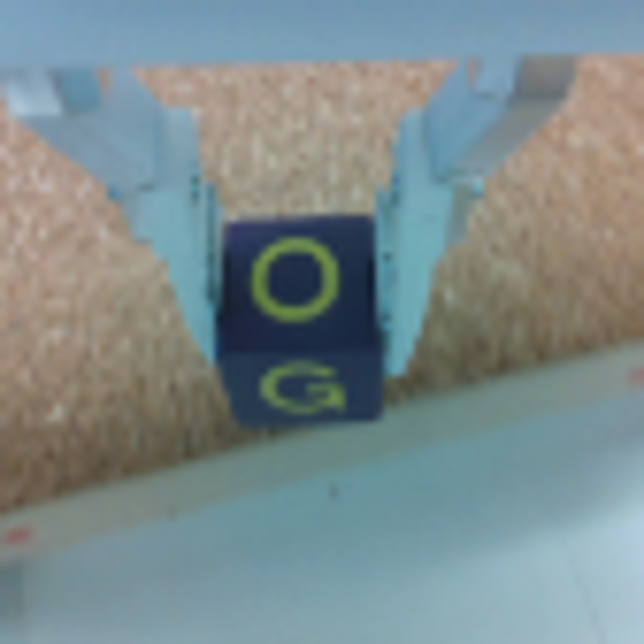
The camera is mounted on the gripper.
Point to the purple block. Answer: column 302, row 325
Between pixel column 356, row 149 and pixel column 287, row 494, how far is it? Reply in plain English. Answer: A straight line from pixel column 287, row 494 to pixel column 356, row 149 would be 13.8 centimetres long.
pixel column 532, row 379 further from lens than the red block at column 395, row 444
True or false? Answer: I don't see a red block.
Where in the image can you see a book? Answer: I can't spot any book.
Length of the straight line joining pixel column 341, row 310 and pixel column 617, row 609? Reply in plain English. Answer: A string stretched from pixel column 341, row 310 to pixel column 617, row 609 would measure 17.9 centimetres.
